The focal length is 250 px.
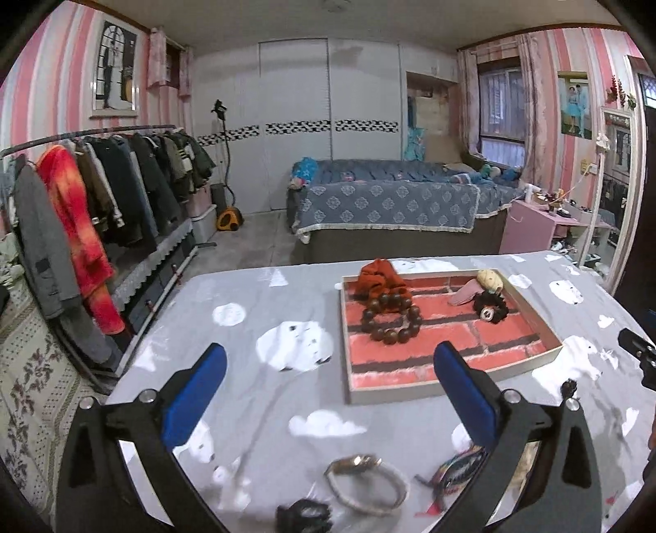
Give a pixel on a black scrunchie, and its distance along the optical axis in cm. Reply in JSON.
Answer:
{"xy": [490, 308], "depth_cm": 36.7}

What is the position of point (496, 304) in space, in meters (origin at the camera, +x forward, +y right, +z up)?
(0.375, 0.299, -0.064)

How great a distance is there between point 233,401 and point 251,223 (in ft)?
10.392

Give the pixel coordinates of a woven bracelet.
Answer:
[455,474]

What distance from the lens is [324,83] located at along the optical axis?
275.3 centimetres

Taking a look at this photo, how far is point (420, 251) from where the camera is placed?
180.4 centimetres

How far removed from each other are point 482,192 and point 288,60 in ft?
9.691

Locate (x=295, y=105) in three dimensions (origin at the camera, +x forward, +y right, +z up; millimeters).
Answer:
(2883, -449, 2203)

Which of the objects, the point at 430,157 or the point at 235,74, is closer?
the point at 235,74

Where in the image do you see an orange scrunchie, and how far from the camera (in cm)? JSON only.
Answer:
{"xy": [379, 276], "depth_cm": 41.1}

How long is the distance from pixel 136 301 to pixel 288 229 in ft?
6.307

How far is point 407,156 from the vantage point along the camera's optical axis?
131.30 inches

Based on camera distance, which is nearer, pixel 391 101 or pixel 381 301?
pixel 381 301

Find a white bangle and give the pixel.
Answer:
(367, 484)

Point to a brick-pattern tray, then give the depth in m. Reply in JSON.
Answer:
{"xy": [493, 348], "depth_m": 0.312}

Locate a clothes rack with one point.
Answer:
(103, 213)

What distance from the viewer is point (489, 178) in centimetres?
254.5

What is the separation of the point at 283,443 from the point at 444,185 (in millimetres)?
1791

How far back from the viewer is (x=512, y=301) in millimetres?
393

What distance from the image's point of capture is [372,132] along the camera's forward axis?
3.159m

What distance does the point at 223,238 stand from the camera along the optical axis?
2.807 m

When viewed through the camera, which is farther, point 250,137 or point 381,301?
point 250,137

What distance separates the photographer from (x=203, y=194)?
103.29 inches
